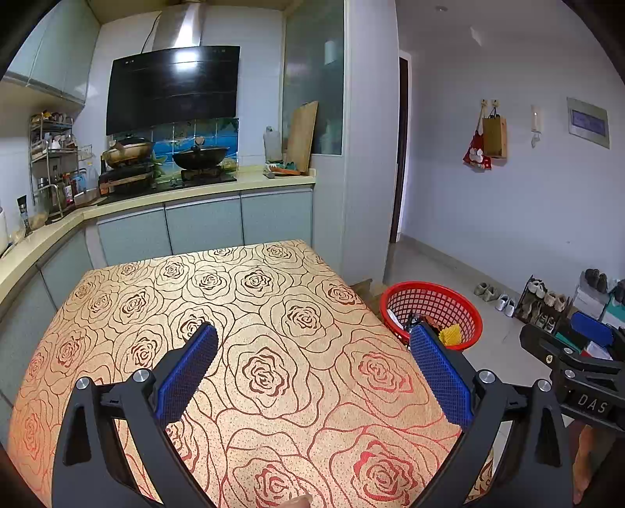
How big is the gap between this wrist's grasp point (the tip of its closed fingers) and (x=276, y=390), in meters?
0.172

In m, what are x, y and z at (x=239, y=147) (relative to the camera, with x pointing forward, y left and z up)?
(1.449, 0.487, 0.754)

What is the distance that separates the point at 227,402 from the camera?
22.6cm

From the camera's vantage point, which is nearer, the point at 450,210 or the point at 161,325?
the point at 161,325

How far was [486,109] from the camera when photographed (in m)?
1.272

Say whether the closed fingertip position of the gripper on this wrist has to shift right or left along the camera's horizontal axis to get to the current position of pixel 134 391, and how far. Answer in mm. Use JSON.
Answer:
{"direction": "left", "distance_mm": 56}

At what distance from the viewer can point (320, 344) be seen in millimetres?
322

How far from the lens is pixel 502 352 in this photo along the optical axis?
1.026 meters

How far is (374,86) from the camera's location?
84.6cm

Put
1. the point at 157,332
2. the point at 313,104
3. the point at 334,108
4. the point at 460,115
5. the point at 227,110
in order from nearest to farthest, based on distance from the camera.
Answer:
1. the point at 157,332
2. the point at 334,108
3. the point at 313,104
4. the point at 227,110
5. the point at 460,115

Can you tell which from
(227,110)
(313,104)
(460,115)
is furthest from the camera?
(460,115)

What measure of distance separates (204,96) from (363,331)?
152.8 cm

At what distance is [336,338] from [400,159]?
2.308 meters

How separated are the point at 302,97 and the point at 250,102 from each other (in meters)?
0.402

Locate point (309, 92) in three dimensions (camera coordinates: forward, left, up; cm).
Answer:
(109.0, 1.1, 91.9)

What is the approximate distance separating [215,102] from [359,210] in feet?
3.628

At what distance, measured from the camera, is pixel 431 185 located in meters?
2.042

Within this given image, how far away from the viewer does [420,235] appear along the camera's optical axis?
90.88 inches

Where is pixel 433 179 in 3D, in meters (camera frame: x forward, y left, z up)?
(2.006, -1.161, 0.771)

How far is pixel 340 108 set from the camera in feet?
2.915

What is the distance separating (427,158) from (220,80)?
1.908 meters

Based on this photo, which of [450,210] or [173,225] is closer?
[173,225]

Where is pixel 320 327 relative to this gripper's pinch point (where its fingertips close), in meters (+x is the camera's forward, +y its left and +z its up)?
(0.225, -0.014, -0.067)

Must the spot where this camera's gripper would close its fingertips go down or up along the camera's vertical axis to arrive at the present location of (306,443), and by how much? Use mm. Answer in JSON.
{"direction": "down", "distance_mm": 148}

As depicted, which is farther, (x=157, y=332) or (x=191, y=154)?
(x=191, y=154)

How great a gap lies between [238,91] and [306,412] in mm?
1713

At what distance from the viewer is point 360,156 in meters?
0.965
